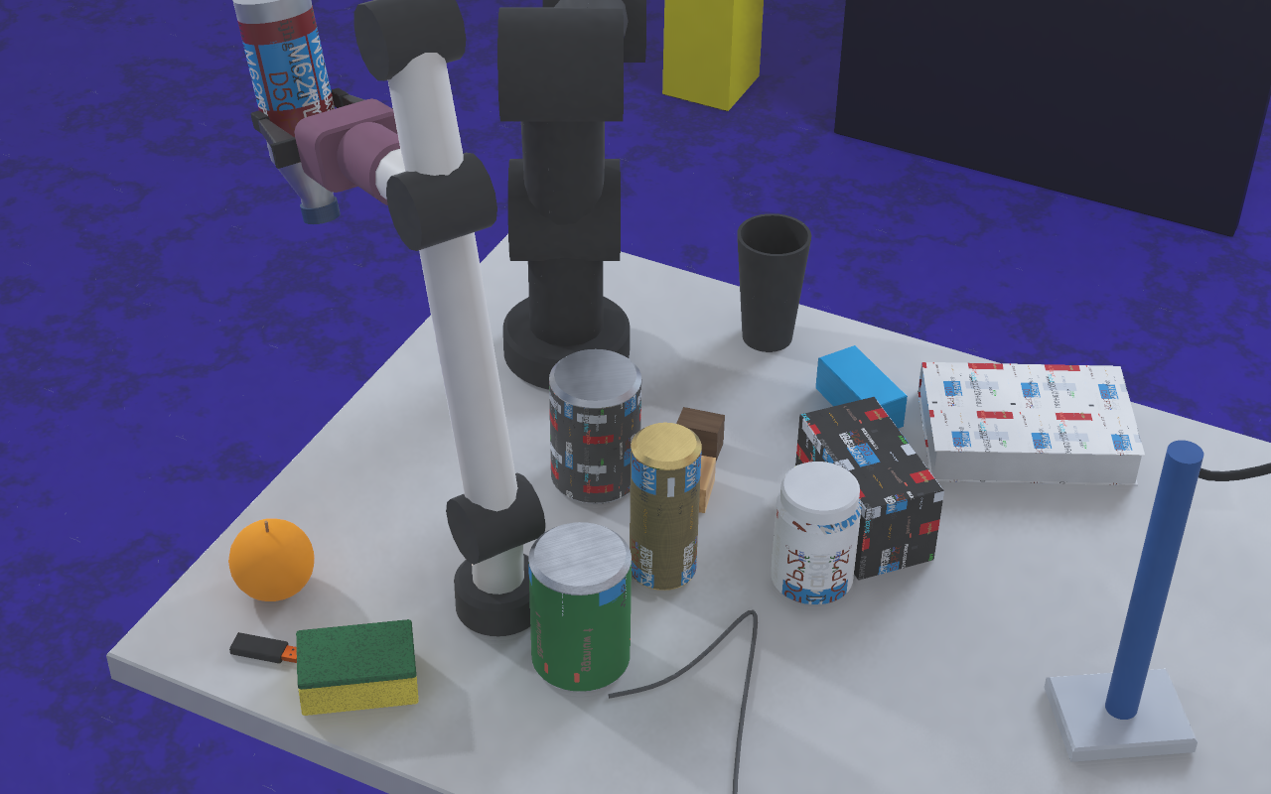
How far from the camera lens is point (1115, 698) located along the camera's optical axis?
4.646 ft

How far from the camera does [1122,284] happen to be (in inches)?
122.89

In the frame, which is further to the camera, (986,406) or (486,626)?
(986,406)

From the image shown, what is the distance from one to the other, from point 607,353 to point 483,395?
216mm

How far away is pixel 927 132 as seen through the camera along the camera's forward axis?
11.048ft

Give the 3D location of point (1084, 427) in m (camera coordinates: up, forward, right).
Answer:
(-0.025, 1.648, 0.376)

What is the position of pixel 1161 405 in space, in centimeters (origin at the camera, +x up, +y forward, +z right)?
(-1.2, 288.9, 77.1)

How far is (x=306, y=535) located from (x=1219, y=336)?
189.7 centimetres

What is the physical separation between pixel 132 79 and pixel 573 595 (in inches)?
96.58

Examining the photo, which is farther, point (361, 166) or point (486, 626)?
point (486, 626)

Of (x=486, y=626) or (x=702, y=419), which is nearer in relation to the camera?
(x=486, y=626)

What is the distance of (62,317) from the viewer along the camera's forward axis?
118.96 inches

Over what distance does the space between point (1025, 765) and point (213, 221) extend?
2129mm

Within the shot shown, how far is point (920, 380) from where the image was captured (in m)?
1.73

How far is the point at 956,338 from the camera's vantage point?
3.01 m

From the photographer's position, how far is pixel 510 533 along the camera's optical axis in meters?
1.45

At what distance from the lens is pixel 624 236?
3206 mm
